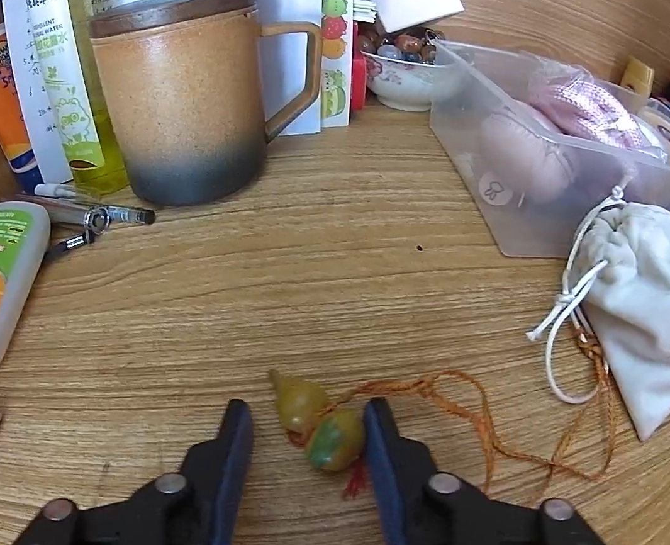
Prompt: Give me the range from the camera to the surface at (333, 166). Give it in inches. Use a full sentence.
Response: Measured from the camera, the surface at (333, 166) is 9.5 in away.

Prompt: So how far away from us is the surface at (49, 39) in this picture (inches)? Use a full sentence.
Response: Relative to the camera, the surface at (49, 39) sits at a depth of 5.6 in.

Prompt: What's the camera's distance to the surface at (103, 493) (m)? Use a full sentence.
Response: The surface at (103, 493) appears at a camera distance of 0.100 m.

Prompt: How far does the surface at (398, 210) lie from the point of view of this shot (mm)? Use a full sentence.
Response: From the viewpoint of this photo, the surface at (398, 210) is 211 mm away.

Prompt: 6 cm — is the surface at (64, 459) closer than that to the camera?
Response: No.

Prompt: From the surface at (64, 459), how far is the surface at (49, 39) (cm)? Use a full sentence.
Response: The surface at (64, 459) and the surface at (49, 39) are 21.5 cm apart.

